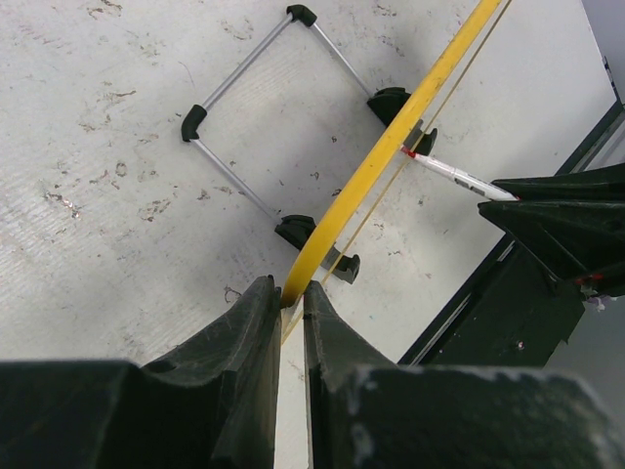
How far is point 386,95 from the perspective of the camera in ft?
1.206

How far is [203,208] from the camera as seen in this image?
0.293 m

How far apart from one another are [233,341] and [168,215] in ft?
0.690

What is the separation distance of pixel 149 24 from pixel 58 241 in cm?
15.6

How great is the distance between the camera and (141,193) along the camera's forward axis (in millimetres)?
272

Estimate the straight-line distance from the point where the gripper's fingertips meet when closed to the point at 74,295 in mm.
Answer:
168

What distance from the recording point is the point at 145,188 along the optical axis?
27.4 cm

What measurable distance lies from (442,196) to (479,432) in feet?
1.342

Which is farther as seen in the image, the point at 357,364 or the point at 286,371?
the point at 286,371

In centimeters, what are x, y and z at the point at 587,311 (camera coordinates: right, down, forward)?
(35.4, 9.9, 54.6)

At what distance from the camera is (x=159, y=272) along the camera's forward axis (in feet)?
0.902

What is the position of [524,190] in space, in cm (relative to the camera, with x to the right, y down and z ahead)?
(14.9, -3.1, 29.9)

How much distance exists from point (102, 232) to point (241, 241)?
0.093 m

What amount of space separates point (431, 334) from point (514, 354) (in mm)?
122

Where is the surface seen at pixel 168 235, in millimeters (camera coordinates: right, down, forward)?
(-96, 1, 279)

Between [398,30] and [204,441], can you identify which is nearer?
[204,441]

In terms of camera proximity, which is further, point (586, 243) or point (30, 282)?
point (586, 243)

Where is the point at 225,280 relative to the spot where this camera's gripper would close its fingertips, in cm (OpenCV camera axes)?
(-5.4, 1.4, 14.9)

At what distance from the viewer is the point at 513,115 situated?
0.491m

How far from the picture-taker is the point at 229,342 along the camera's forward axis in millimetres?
88

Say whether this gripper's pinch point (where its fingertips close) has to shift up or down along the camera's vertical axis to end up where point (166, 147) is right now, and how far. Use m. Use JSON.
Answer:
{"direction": "up", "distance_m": 0.078}

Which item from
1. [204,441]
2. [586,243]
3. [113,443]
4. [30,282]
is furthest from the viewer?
[586,243]

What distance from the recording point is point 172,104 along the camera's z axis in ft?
0.939

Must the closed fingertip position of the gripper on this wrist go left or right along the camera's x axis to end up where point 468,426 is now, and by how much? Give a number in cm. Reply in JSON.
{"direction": "right", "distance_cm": 2.0}

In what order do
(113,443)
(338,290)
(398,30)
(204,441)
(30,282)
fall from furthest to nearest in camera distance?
1. (398,30)
2. (338,290)
3. (30,282)
4. (204,441)
5. (113,443)

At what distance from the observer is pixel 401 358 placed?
0.383 m

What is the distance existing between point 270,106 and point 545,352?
414 millimetres
